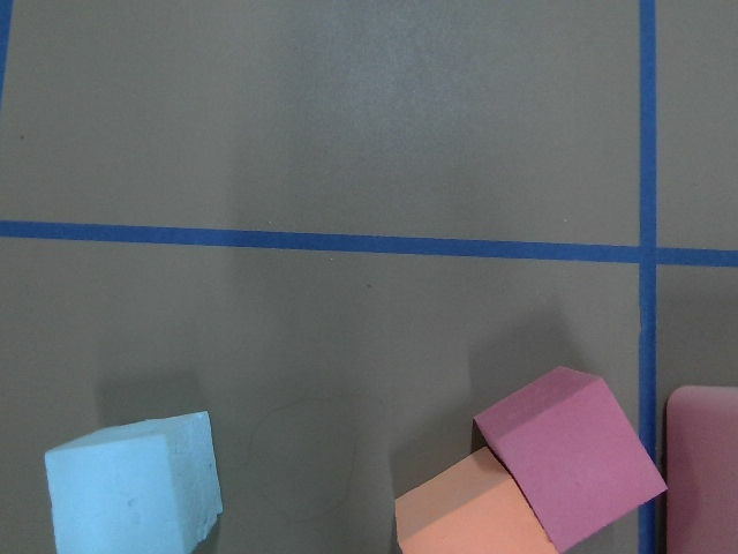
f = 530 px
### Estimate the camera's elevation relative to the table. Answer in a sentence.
The camera is 32.0 cm above the table.

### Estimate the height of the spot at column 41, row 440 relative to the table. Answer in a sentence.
The spot at column 41, row 440 is 0.0 cm above the table.

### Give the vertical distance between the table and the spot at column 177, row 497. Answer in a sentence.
Measured up from the table, the spot at column 177, row 497 is at 5.9 cm.

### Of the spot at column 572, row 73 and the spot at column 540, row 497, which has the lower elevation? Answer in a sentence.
The one that's lower is the spot at column 572, row 73.

